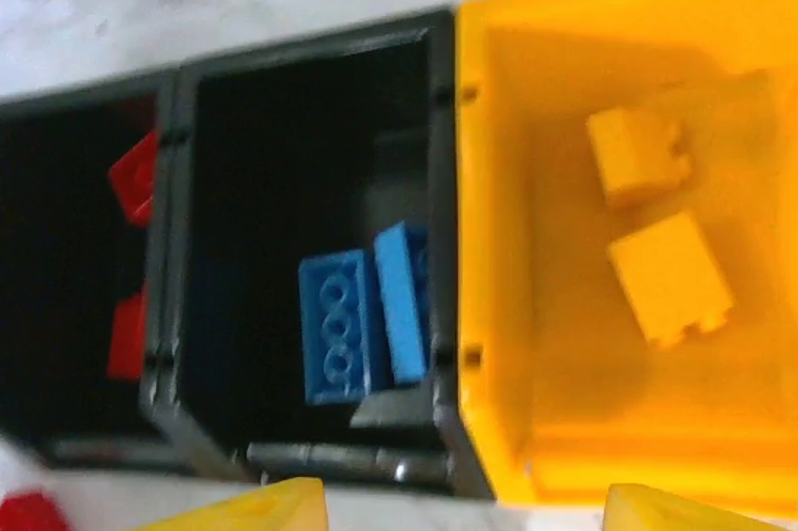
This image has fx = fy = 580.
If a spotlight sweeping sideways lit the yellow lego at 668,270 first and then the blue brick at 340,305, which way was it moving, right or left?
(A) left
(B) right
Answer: (A) left
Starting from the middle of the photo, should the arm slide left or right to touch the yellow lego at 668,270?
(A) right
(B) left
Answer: (A) right
